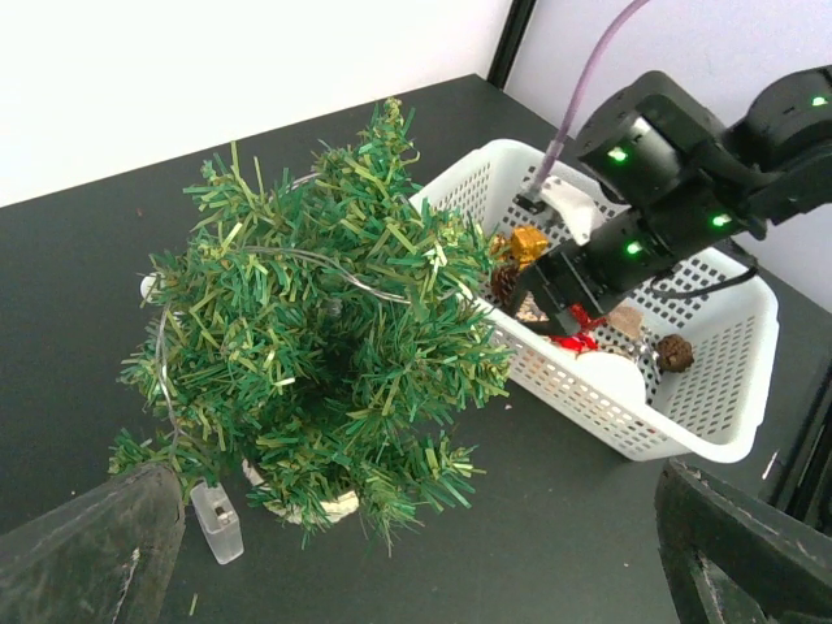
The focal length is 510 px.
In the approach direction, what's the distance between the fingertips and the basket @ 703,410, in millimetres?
Approximately 289 millimetres.
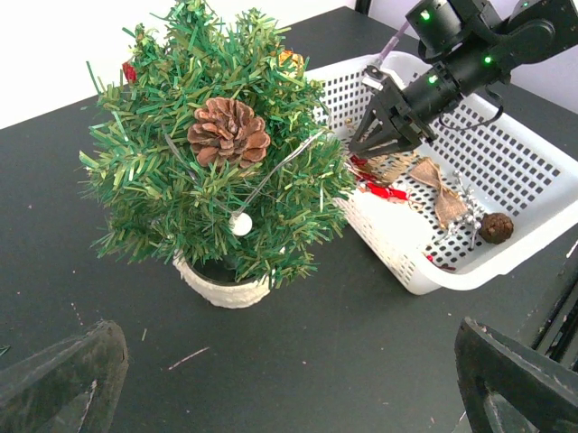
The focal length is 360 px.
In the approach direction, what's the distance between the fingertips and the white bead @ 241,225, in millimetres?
Approximately 133 millimetres.
